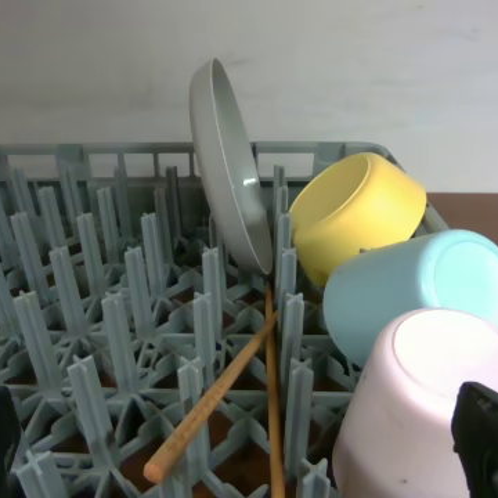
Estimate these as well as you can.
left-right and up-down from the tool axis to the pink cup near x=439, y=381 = 2.8 inches to the right / 1.5 inches down
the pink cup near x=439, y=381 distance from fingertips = 3.7 inches
